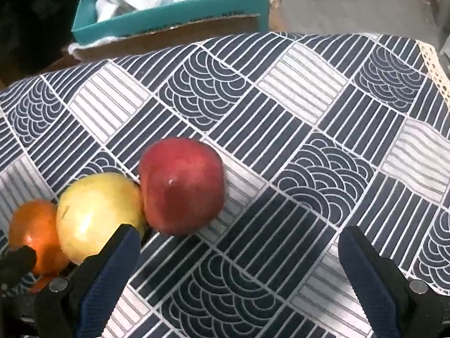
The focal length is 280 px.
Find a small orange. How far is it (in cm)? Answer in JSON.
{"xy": [32, 228], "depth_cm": 15.6}
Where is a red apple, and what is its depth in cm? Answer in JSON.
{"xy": [180, 171], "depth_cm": 17.3}
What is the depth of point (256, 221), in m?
0.22
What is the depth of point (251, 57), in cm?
27.8
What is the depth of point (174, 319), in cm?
18.2
